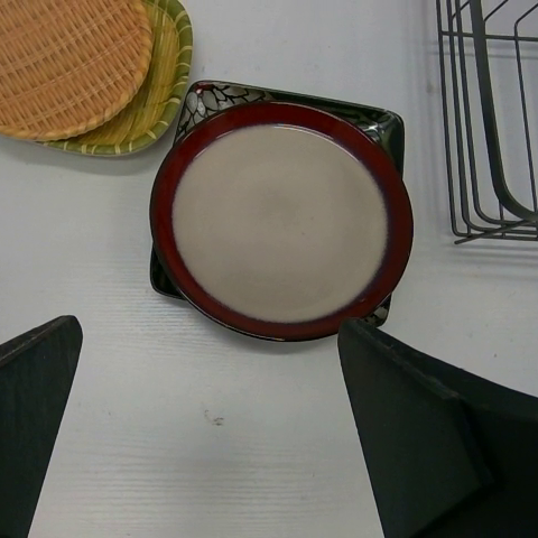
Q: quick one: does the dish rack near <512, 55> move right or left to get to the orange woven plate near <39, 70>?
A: Left.
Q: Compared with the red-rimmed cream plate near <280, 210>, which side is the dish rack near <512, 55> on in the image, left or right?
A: Right.
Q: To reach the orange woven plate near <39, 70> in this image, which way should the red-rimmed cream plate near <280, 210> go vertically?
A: Up.
